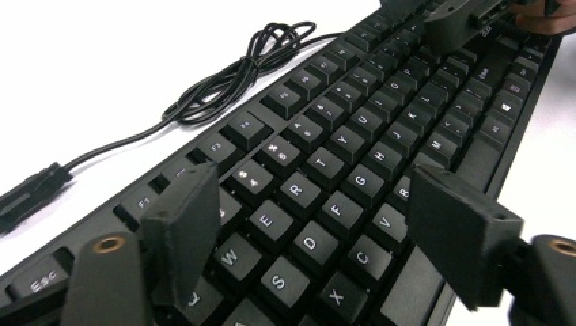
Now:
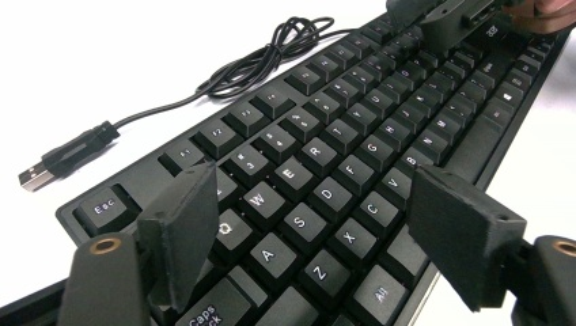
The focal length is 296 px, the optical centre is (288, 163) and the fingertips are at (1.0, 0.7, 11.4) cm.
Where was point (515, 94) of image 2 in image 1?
[514, 103]
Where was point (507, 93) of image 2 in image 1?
[505, 102]
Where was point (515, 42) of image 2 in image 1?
[510, 43]
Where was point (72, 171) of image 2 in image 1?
[14, 226]
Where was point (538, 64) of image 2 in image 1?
[536, 66]
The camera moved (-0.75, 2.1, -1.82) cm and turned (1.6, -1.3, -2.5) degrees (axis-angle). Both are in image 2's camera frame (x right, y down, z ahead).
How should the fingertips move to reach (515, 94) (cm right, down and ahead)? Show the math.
Match in image 1: (514, 103)
Lens distortion: small
Without the rotation = (514, 103) rotated by (-1.6, 1.3, 2.5) degrees = (526, 121)
Shift in y = 121 − 94 = 27 px
Pixels from centre = 121 − 163 = -42 px
Depth = (focal length × move down − pixels from centre × move ahead) ÷ shift = (296 × 2.1 − (-42) × (-1.82)) ÷ 27 = (621.6 − 76.44) ÷ 27 = 545.16 ÷ 27 = 20.2 cm
Right of the camera ≈ 15.7 cm
Down from the camera ≈ -4.7 cm
Offset = (right, down, depth) − fingertips = (15.7, -4.7, 20.2) − (1.0, 0.7, 11.4) = (14.7, -5.4, 8.8) cm
Between the fingers? no
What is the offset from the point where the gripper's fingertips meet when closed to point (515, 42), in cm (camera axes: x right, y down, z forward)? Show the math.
Match in image 1: (510, 43)
Lens distortion: small
Without the rotation = (510, 43) rotated by (-1.6, 1.3, 2.5) degrees = (523, 60)
Shift in y = 60 − 42 = 18 px
Pixels from centre = 60 − 163 = -103 px
Depth = (focal length × move down − pixels from centre × move ahead) ÷ shift = (296 × 2.1 − (-103) × (-1.82)) ÷ 18 = (621.6 − 187.46) ÷ 18 = 434.14 ÷ 18 = 24.1 cm
Right of the camera ≈ 18.7 cm
Down from the camera ≈ -10.0 cm
Offset = (right, down, depth) − fingertips = (18.7, -10.0, 24.1) − (1.0, 0.7, 11.4) = (17.7, -10.7, 12.7) cm
Between the fingers? no
